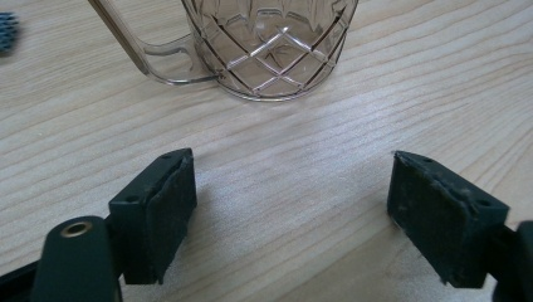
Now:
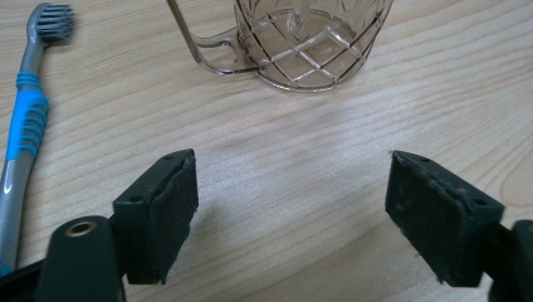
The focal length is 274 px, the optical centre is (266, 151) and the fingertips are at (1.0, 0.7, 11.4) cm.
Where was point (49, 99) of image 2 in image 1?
out of view
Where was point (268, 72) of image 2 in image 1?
[227, 81]
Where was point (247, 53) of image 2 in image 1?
[203, 61]
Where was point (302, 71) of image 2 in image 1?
[263, 78]
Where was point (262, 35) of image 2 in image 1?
[214, 41]
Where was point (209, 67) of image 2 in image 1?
[159, 78]
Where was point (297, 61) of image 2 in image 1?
[257, 67]
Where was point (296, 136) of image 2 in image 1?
[257, 151]
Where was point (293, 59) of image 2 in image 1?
[252, 66]
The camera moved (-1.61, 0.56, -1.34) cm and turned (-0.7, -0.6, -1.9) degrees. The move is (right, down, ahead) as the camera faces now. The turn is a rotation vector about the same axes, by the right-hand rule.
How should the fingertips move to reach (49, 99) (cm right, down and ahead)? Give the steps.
In image 1: out of view, so can't triangulate
Depth ≈ 13.5 cm
Right of the camera = (x - centre x) × depth / focal length = (49 - 266) × 13.5 / 274 = -10.7 cm
Down from the camera = (y - centre y) × depth / focal length = (99 - 151) × 13.5 / 274 = -2.6 cm
From the fingertips = (right, down, depth) - fingertips = (-10.7, -2.6, 13.5) - (1.0, 0.7, 11.4) = (-11.7, -3.3, 2.1) cm
Would closing now pinch that exact spot? no
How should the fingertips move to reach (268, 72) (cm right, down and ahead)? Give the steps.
In image 1: (227, 81)
Lens distortion: small
Without the rotation = (227, 81) rotated by (0.7, 0.6, 1.9) degrees = (232, 76)
Parallax in x = 232 - 268 = -36 px
Pixels from centre = 232 - 266 = -34 px
Depth = (focal length × move right - pixels from centre × move ahead) / parallax = (274 × (-1.61) - (-34) × (-1.34)) / (-36) = (-441.14 - 45.56) / (-36) = -486.7 / (-36) = 13.5 cm
Right of the camera = (x - centre x) × depth / focal length = (268 - 266) × 13.5 / 274 = 0.1 cm
Down from the camera = (y - centre y) × depth / focal length = (72 - 151) × 13.5 / 274 = -3.9 cm
From the fingertips = (right, down, depth) - fingertips = (0.1, -3.9, 13.5) - (1.0, 0.7, 11.4) = (-0.9, -4.6, 2.1) cm
Would closing now pinch that exact spot? no
